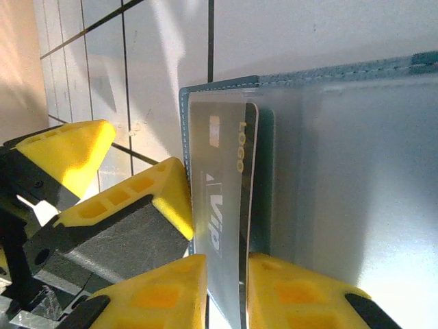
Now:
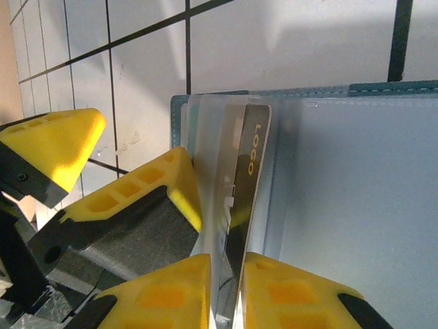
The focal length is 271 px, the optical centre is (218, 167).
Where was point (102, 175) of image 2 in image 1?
[115, 157]
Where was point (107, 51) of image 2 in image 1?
[119, 16]
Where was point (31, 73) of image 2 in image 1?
[50, 47]
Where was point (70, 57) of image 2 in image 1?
[84, 26]
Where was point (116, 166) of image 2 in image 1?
[129, 148]
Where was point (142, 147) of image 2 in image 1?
[155, 129]
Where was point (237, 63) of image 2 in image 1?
[273, 23]
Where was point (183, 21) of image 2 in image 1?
out of view
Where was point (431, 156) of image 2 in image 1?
out of view
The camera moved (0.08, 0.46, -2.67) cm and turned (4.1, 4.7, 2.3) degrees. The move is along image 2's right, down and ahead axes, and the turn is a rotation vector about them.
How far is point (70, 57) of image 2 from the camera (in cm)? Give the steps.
Match in image 1: (84, 26)
Lens distortion: small
Corrected for the turn = (84, 26) rotated by (-4.1, -4.7, -2.3) degrees = (55, 50)
Parallax in x = 55 − 70 = -15 px
Pixels from centre = 55 − 218 = -163 px
Depth = (focal length × move right − pixels from centre × move ahead) / parallax = (271 × 0.08 − (-163) × (-2.67)) / (-15) = (21.68 − 435.21) / (-15) = -413.53 / (-15) = 27.6 cm
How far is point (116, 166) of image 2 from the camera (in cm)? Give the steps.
Match in image 1: (129, 148)
Lens distortion: small
Corrected for the turn = (129, 148) rotated by (-4.1, -4.7, -2.3) degrees = (104, 171)
Parallax in x = 104 − 116 = -12 px
Pixels from centre = 104 − 218 = -114 px
Depth = (focal length × move right − pixels from centre × move ahead) / parallax = (271 × 0.08 − (-114) × (-2.67)) / (-12) = (21.68 − 304.38) / (-12) = -282.7 / (-12) = 23.6 cm
